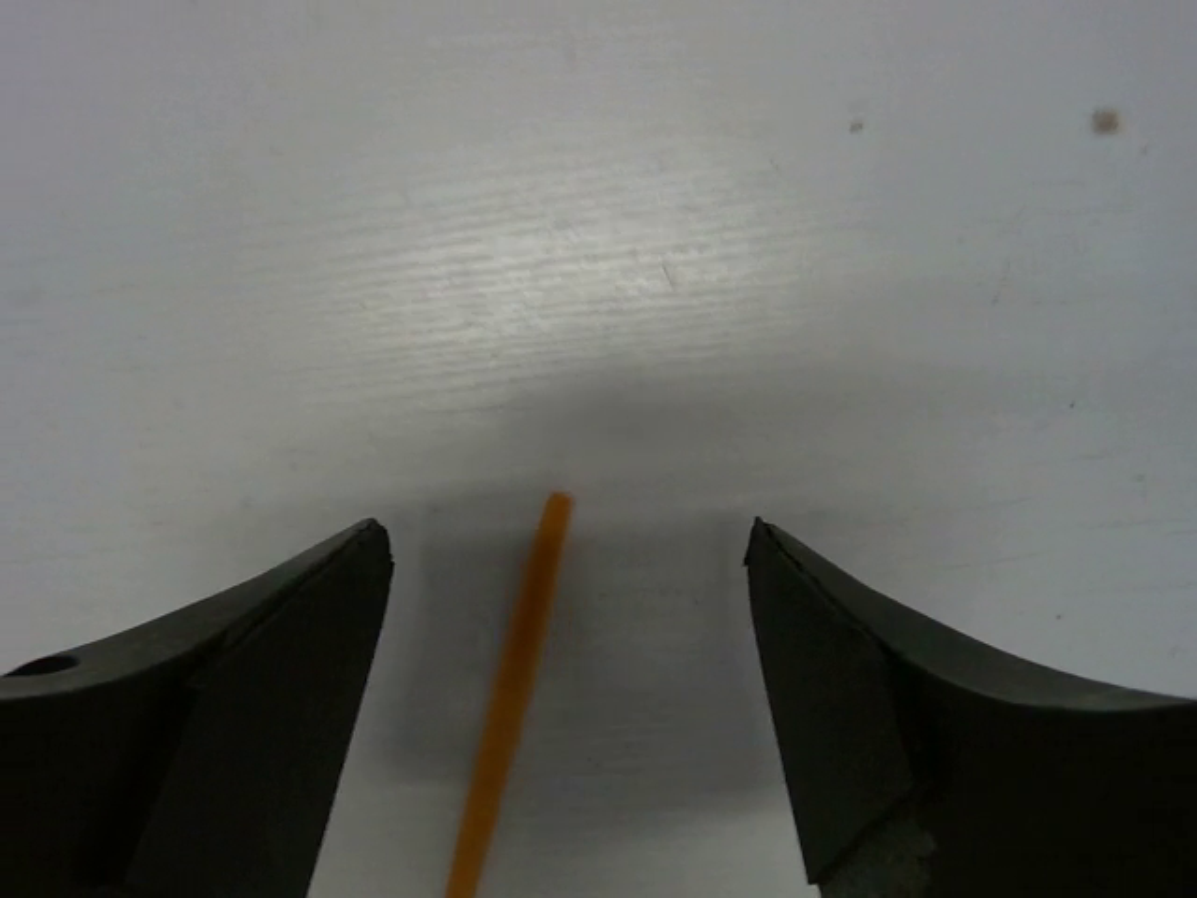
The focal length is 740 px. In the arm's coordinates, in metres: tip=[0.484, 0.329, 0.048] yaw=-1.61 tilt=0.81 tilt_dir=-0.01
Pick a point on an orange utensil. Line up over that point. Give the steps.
Orange utensil: pixel (509, 711)
Where the gripper would land: (575, 521)
Offset right in the picture ≈ -0.016 m
Offset up in the picture ≈ -0.048 m
Picture right, in the arm's axes = (cos(yaw), sin(yaw)) = (cos(-1.61), sin(-1.61)) = (-0.039, -0.999)
Picture up, in the arm's axes = (-sin(yaw), cos(yaw)) = (0.999, -0.039)
Move = offset right × picture right + offset up × picture up = -0.016 × (-0.039, -0.999) + (-0.048) × (0.999, -0.039) = (-0.047, 0.018) m
Target = tip + move = (0.484, 0.329) + (-0.047, 0.018) = (0.437, 0.347) m
Length of the move = √((-0.047)² + 0.018²) = 0.050 m
Lined up to begin with (within 0.02 m)? 0.050 ≥ 0.02, so no
